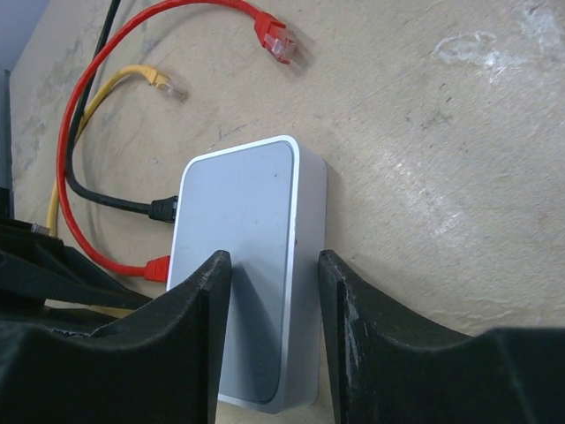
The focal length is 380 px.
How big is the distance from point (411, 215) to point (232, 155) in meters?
0.079

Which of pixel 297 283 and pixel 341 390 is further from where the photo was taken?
pixel 297 283

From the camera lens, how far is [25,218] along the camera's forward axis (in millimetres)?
387

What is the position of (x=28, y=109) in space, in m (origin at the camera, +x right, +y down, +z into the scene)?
(-0.313, -0.126, 0.466)

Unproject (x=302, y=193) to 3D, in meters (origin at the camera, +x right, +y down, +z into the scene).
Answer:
(0.007, -0.007, 0.145)

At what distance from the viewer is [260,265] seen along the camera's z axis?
14.4 cm

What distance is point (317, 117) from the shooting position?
6.89 inches

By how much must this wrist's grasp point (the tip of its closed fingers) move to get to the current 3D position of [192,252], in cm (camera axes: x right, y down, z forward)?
(-3.6, -1.0, 2.1)

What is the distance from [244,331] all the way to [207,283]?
0.131ft

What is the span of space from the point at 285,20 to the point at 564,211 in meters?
0.160

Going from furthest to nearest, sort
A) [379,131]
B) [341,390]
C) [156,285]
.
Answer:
[156,285]
[379,131]
[341,390]

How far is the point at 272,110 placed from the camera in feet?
0.638

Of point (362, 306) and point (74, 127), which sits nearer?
point (362, 306)

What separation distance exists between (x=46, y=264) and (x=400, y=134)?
18.5cm

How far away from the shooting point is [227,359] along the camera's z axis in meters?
0.142

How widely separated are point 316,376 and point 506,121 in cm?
11.0

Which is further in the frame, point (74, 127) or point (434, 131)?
point (74, 127)

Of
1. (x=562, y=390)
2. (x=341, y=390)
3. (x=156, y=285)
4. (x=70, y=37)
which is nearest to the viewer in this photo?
(x=562, y=390)

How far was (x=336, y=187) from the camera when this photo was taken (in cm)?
16.0

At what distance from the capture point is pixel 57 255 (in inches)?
8.25

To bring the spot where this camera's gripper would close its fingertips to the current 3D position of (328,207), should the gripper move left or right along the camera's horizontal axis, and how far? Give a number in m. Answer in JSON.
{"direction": "right", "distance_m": 0.023}

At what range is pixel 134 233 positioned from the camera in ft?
0.813

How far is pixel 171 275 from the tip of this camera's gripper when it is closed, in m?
0.054

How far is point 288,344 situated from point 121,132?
232 millimetres

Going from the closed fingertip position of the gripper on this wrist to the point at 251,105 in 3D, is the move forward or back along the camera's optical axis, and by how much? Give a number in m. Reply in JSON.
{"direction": "forward", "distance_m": 0.058}

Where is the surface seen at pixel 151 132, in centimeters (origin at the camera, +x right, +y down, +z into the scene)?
(-9.1, -5.5, 26.5)

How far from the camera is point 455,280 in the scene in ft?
0.404
